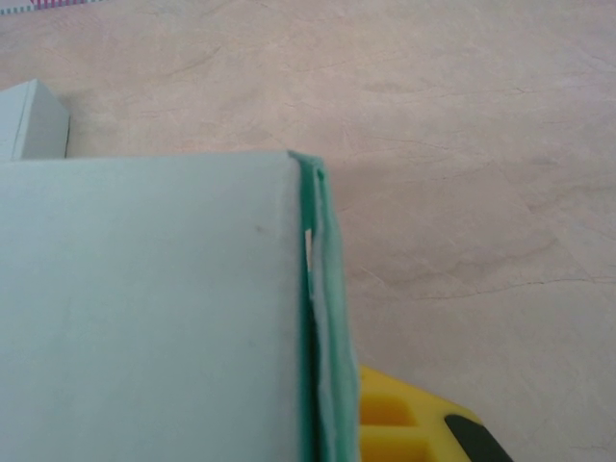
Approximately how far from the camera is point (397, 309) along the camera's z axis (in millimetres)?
197

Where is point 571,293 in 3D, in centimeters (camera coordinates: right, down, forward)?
(13.0, 3.0, 18.2)

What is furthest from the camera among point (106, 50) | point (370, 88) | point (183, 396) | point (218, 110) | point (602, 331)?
point (106, 50)

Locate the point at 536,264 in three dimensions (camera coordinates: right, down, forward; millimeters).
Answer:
(120, 16, 193)

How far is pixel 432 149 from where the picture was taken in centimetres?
24.2

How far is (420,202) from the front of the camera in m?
0.23

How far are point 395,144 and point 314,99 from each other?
79 millimetres

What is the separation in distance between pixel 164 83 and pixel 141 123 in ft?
0.16

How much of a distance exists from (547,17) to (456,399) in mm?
282

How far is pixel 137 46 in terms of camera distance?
15.27 inches

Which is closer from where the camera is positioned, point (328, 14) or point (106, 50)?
point (328, 14)

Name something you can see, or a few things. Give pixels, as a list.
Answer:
- doubled green wall (322,319)

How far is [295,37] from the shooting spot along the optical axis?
335 millimetres

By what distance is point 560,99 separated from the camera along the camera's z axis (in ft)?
0.79

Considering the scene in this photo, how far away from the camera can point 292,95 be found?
0.30m

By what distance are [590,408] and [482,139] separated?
0.15 m

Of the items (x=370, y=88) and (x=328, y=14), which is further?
(x=328, y=14)

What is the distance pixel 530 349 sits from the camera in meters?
0.17
